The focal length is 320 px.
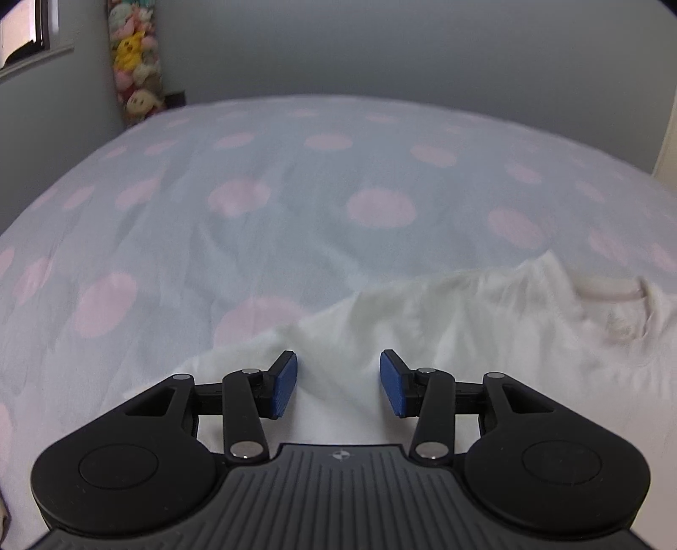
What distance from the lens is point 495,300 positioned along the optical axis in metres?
0.21

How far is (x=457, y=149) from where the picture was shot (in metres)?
0.44

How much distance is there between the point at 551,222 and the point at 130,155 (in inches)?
25.64

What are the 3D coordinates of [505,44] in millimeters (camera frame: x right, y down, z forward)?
(761, -1112, 1000)

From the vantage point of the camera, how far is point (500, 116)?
1237mm

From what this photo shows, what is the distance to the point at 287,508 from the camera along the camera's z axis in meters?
0.04

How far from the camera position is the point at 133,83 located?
109.8cm

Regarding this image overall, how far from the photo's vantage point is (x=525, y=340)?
185mm

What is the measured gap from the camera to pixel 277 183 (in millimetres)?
328

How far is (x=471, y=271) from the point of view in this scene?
227 millimetres

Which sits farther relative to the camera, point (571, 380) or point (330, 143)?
point (330, 143)

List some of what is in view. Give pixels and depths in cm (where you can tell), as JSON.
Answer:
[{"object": "window", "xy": [21, 33]}, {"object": "white T-shirt", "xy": [486, 330], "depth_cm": 19.0}]

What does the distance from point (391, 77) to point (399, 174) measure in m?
1.19

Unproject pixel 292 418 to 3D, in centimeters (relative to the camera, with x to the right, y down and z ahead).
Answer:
(-2.5, 6.9, 15.0)

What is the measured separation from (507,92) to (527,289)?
1473 millimetres

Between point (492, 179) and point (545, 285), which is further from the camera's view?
point (492, 179)

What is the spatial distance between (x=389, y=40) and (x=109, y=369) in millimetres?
1511
